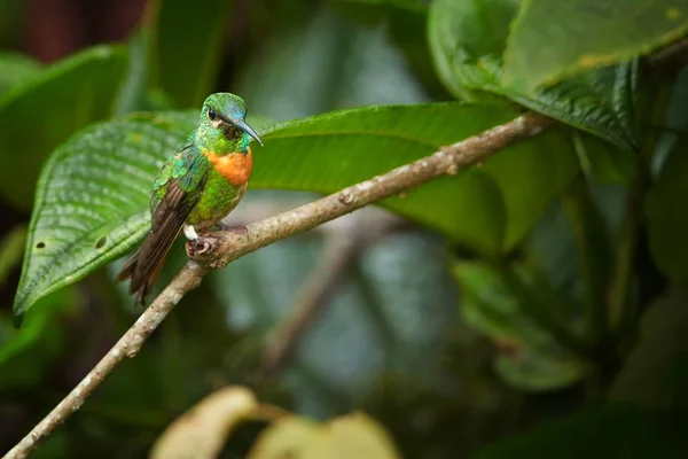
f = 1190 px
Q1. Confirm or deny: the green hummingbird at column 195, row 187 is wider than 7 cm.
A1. No.

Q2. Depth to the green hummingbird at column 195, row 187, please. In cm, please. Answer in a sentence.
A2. Its depth is about 52.2 cm.

